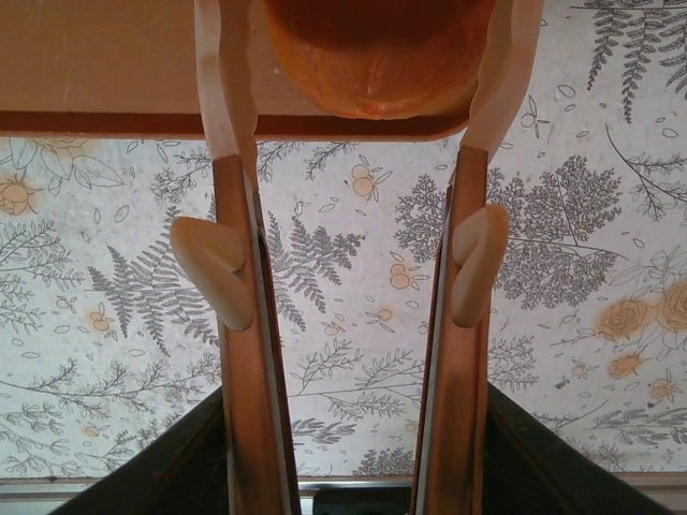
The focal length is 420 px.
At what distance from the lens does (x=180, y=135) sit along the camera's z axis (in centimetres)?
18.7

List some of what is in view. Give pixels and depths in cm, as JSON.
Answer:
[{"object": "smooth orange-brown bun", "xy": [370, 48], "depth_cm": 14.3}, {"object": "tray", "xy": [97, 64], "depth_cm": 18.5}]

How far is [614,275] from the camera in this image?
0.788ft

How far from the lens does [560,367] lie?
0.885 ft

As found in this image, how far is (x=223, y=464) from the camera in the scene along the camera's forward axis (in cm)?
8.2

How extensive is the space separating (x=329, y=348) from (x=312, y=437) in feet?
0.260

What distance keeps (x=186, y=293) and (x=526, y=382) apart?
8.78 inches

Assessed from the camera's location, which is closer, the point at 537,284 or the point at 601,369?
the point at 537,284

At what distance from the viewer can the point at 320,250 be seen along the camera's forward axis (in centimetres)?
23.1

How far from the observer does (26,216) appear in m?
0.219

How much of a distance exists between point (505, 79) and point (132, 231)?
0.659 feet

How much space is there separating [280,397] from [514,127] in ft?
0.596

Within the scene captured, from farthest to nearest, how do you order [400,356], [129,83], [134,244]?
[400,356] → [134,244] → [129,83]

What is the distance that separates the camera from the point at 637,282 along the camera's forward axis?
243 millimetres

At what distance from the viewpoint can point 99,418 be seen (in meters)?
0.284

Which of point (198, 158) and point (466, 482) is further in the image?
point (198, 158)

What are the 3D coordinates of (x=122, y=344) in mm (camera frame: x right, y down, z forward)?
(-137, 52, 257)

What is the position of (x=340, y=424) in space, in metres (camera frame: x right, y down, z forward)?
(-0.003, 0.113, 0.289)
